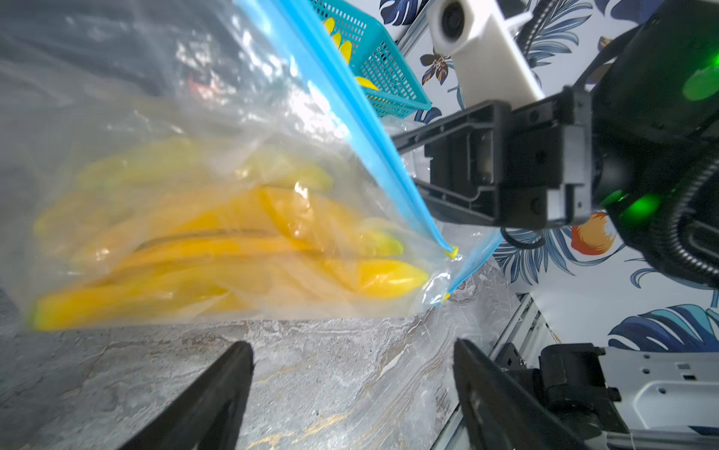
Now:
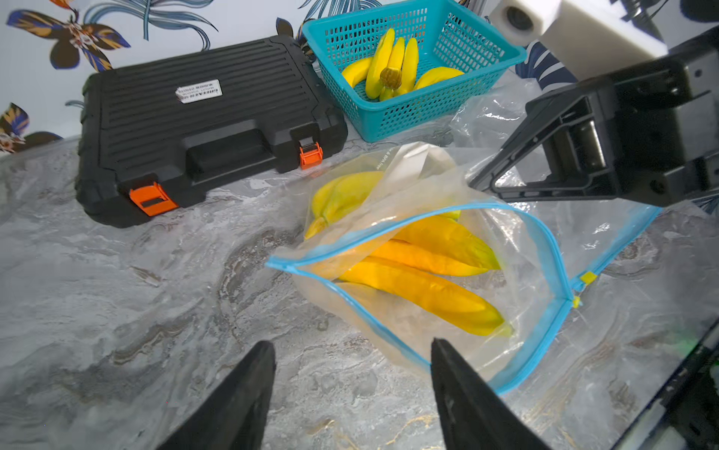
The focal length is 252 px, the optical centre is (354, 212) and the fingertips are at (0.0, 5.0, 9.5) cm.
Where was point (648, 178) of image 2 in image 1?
[531, 196]
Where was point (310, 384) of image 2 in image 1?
[103, 402]
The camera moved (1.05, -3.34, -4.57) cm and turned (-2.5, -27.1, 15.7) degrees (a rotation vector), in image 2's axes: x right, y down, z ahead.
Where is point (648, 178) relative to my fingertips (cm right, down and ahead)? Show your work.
Match in image 1: (531, 196)
Lens distortion: small
Without the rotation = (531, 196) rotated by (2.5, 27.1, -15.7) degrees = (807, 61)
Disparity in x = 807 - 648 = 159 px
Pixels from centre = 807 - 354 = 453 px
Depth = (focal length * move right - pixels from centre * move ahead) / disparity = (252 * 1.05 - 453 * (-4.57)) / 159 = (264.6 - (-2070.21)) / 159 = 2334.81 / 159 = 14.7 cm
Right of the camera ≈ 17.3 cm
Down from the camera ≈ -1.8 cm
Offset = (right, down, depth) - fingertips = (17.3, -1.8, 14.7) - (0.0, 5.0, 9.5) = (17.3, -6.8, 5.2) cm
Between the fingers? no
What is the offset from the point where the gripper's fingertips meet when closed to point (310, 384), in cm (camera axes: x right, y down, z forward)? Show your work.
Match in image 1: (103, 402)
Lens distortion: small
Without the rotation = (103, 402) rotated by (2.5, 27.1, -15.7) degrees = (315, 377)
Disparity in y = 377 - 384 = -7 px, too small to triangulate
Depth by eye ≈ 27.9 cm
Right of the camera ≈ -4.9 cm
Down from the camera ≈ 17.9 cm
Offset = (right, down, depth) - fingertips = (-4.9, 17.9, 27.9) - (0.0, 5.0, 9.5) = (-4.9, 12.9, 18.4) cm
Between the fingers? no
